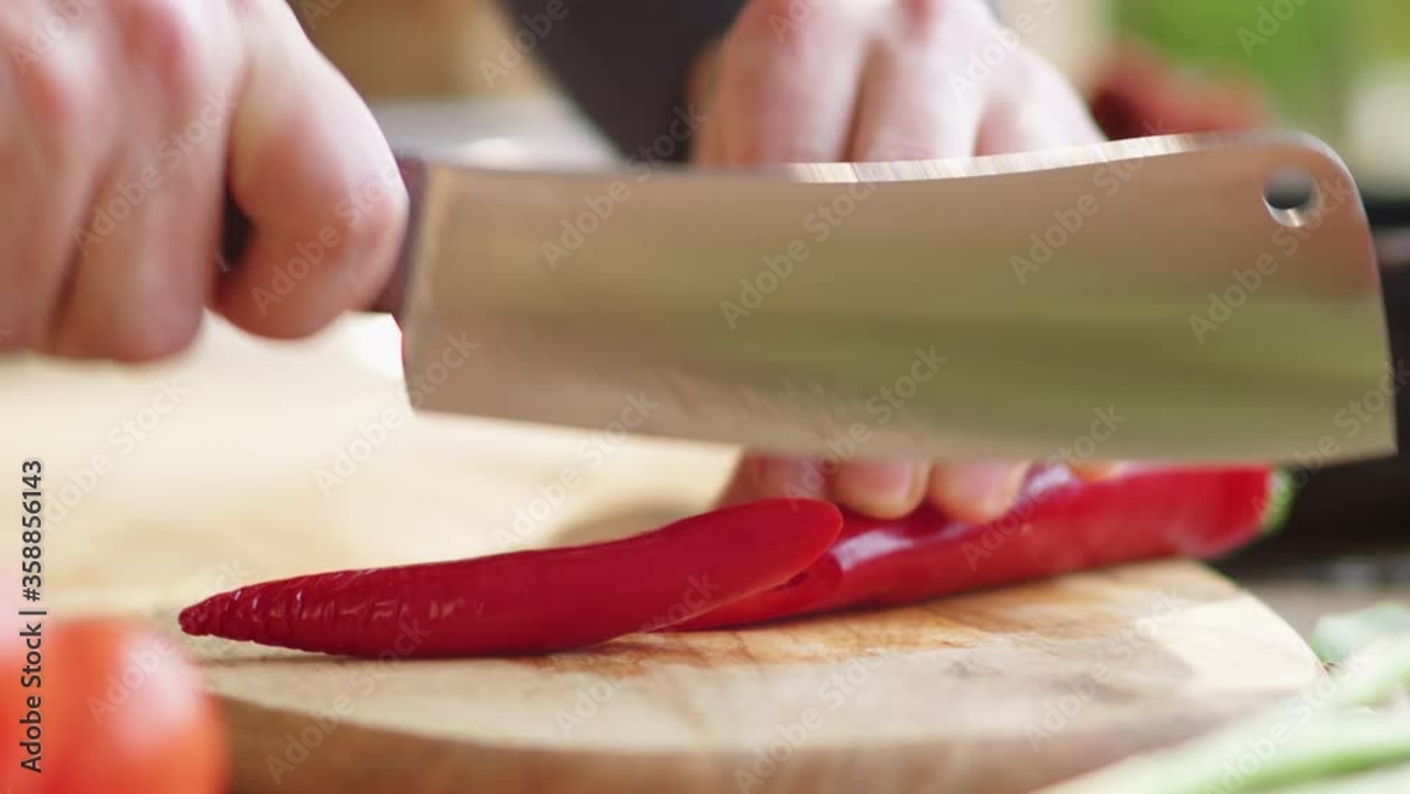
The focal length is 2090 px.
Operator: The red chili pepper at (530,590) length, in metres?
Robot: 0.114 meters.
